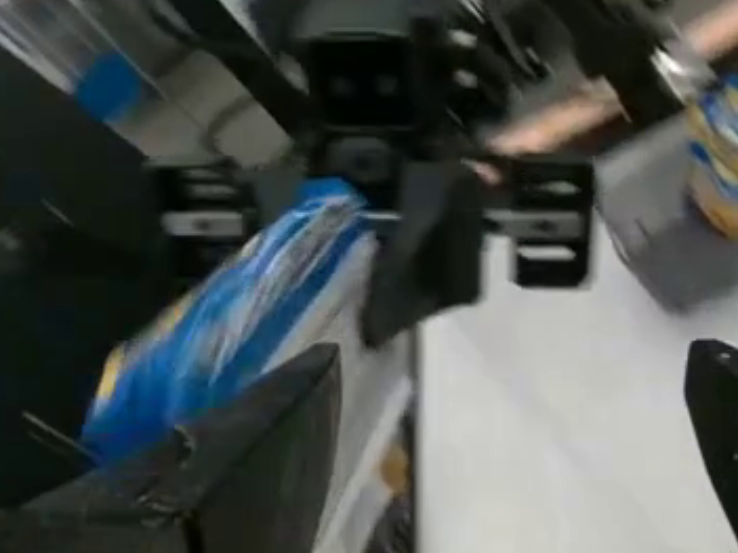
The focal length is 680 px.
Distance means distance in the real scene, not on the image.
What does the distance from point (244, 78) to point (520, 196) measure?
0.57 meters

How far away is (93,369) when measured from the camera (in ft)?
9.05

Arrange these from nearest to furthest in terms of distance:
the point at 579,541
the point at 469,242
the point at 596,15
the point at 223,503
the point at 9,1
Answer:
the point at 223,503
the point at 469,242
the point at 579,541
the point at 596,15
the point at 9,1

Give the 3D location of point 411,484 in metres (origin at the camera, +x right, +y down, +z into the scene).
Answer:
(0.043, 0.202, 0.666)

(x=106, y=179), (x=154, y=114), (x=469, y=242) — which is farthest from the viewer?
(x=154, y=114)

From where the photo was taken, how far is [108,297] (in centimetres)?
292.9

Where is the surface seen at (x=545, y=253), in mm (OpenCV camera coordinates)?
(74, -10, 278)

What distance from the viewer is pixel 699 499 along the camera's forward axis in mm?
473

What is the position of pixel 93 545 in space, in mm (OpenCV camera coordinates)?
(-18, 18, 48)

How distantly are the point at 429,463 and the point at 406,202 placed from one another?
0.48 m

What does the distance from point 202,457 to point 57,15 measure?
4.78 meters

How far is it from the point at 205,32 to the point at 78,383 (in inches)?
88.45

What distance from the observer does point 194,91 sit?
200.43 inches

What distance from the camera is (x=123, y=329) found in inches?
115.36

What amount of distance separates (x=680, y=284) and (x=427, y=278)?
42.0cm

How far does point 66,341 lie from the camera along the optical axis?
2.70 metres

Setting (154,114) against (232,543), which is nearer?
(232,543)

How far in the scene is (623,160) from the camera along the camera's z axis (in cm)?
76.7

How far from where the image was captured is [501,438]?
631 mm

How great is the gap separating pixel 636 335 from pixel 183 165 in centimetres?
46.4

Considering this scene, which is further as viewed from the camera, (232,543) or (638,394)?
(638,394)

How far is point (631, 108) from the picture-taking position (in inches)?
30.78

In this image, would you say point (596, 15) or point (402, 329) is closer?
point (402, 329)
